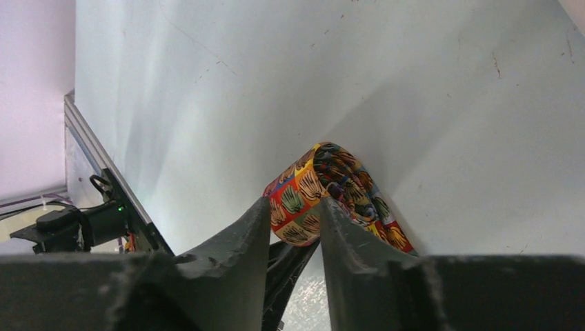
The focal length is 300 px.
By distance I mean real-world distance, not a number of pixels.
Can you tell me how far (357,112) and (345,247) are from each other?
0.149 meters

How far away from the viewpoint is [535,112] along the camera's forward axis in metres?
0.152

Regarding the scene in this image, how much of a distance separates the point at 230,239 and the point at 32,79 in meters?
0.701

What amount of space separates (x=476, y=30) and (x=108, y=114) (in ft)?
1.743

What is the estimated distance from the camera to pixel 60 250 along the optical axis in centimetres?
41.7

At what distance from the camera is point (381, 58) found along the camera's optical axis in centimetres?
19.5

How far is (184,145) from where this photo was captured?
1.208ft

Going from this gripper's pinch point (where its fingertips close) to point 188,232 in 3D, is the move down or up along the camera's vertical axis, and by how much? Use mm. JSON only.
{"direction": "down", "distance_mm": 73}

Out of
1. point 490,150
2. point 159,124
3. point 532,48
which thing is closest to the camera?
point 532,48

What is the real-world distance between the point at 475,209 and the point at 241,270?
163mm

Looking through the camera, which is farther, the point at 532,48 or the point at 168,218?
the point at 168,218

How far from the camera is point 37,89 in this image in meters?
0.583

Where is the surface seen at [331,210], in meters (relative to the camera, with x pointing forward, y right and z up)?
(0.118, 0.014, -0.018)

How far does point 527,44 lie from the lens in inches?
5.82

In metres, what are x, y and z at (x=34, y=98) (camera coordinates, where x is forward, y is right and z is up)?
(0.588, -0.523, 0.136)

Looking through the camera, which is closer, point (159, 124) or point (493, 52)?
point (493, 52)

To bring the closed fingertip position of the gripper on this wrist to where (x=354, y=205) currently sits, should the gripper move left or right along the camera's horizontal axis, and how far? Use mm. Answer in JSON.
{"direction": "right", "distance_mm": 44}

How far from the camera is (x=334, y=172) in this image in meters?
0.210

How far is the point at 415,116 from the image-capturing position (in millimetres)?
190

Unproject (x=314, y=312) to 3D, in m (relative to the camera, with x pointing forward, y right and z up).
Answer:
(0.286, 0.019, -0.141)

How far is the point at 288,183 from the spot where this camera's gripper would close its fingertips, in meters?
0.047

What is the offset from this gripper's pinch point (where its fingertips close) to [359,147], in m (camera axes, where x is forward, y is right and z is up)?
(0.070, 0.048, 0.031)

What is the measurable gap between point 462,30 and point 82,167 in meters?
0.730

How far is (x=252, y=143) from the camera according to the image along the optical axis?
29.0cm

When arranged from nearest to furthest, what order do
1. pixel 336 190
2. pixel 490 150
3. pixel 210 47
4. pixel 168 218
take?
pixel 490 150
pixel 336 190
pixel 210 47
pixel 168 218

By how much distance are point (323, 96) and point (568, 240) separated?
17.0 cm
